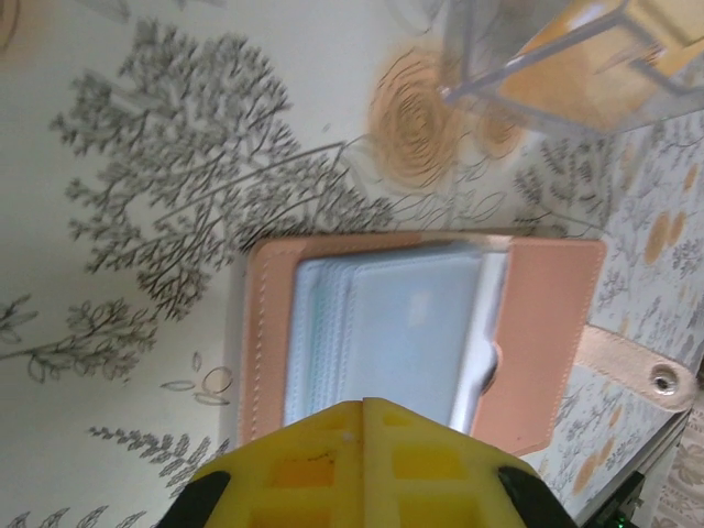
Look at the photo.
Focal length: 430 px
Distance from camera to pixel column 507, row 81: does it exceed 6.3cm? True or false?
true
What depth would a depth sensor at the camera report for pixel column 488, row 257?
15.0cm
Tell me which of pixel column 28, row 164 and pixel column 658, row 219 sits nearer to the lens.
pixel column 28, row 164
